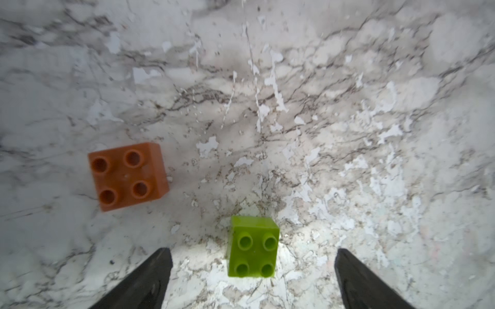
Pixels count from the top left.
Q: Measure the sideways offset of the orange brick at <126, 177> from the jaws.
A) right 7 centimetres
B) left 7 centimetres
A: B) left 7 centimetres
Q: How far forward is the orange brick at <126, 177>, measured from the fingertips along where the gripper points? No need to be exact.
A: 2 centimetres.
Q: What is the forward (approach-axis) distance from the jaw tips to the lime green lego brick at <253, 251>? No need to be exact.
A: 1 centimetre.
